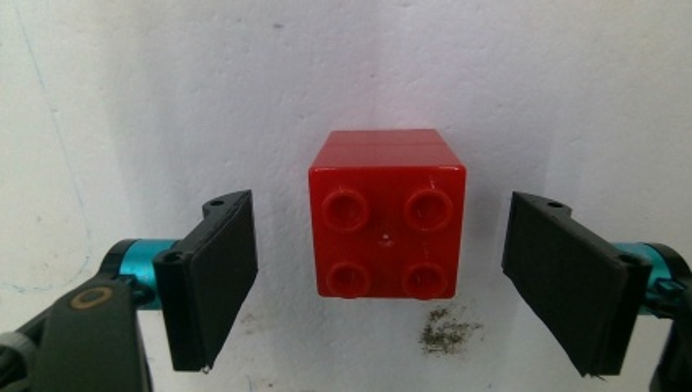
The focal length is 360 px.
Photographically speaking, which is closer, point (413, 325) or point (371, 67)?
point (371, 67)

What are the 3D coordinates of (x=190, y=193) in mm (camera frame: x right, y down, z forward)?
(-52, -1, 119)

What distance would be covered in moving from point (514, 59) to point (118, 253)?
11.1 centimetres

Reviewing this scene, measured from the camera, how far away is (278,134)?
109 mm

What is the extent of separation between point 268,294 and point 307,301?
0.015 m

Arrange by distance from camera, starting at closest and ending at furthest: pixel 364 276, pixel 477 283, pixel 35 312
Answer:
pixel 364 276
pixel 477 283
pixel 35 312

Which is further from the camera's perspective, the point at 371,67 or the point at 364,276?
the point at 371,67

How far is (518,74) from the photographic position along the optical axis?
98 mm

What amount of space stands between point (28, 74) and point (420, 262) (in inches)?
5.08

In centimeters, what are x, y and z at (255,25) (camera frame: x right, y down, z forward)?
(-2.5, -4.8, 9.8)

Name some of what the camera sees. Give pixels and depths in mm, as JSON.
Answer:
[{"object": "red four-stud building brick", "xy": [385, 216], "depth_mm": 71}]

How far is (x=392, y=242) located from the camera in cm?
7.3

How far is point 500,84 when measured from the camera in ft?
0.325

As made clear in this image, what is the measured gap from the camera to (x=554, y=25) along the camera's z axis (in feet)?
0.305

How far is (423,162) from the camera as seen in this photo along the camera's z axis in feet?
0.233

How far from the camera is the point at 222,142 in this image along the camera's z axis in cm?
11.1

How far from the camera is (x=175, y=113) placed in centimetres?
10.9

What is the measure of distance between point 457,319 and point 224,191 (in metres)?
0.094
